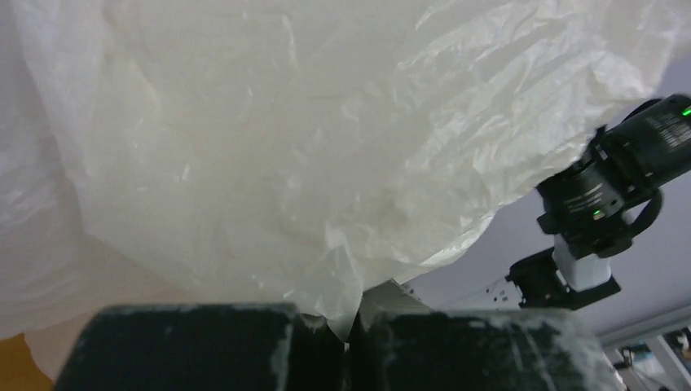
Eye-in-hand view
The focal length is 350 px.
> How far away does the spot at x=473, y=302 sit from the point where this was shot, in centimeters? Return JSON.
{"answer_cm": 60}
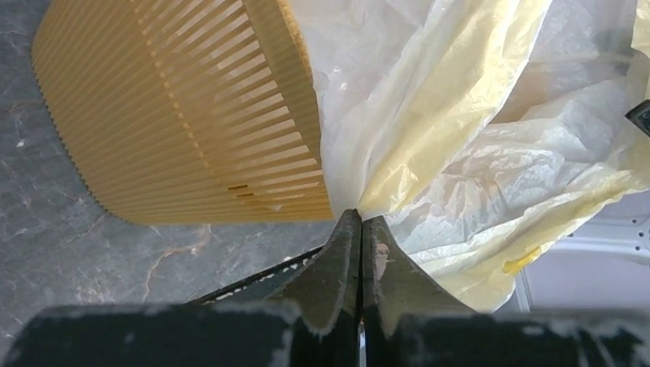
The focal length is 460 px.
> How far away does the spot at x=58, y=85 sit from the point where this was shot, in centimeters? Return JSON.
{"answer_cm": 35}
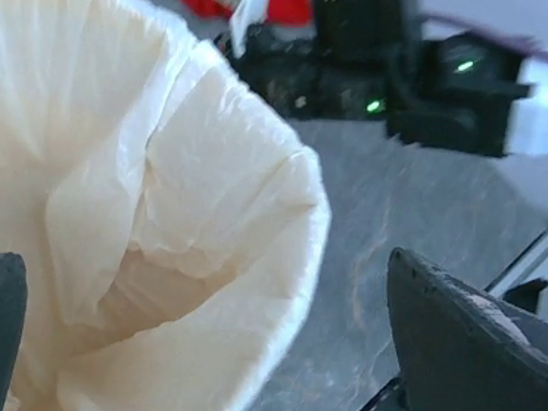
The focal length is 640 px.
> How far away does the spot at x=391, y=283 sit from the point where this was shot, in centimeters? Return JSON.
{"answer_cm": 15}
